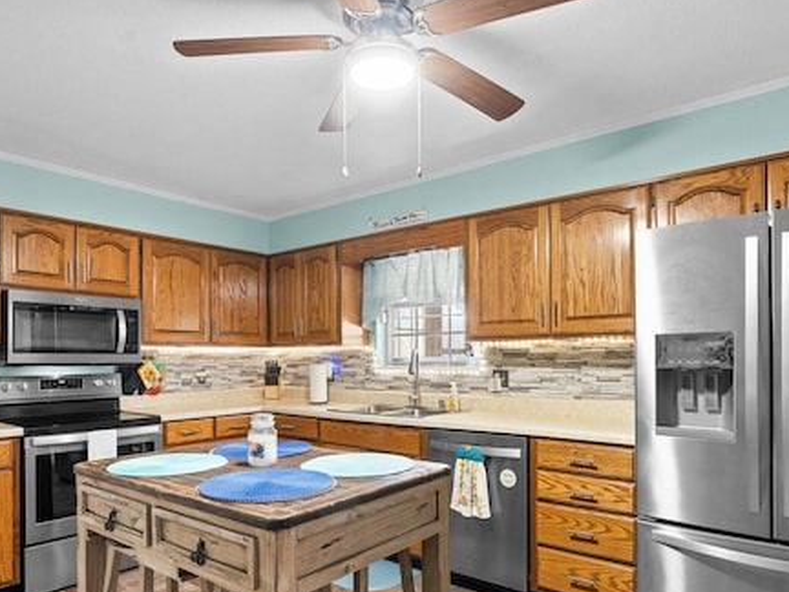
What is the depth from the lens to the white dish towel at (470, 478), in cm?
299.6
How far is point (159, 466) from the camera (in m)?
1.831
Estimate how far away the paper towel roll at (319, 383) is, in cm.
452.3
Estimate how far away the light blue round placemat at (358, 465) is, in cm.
183.8
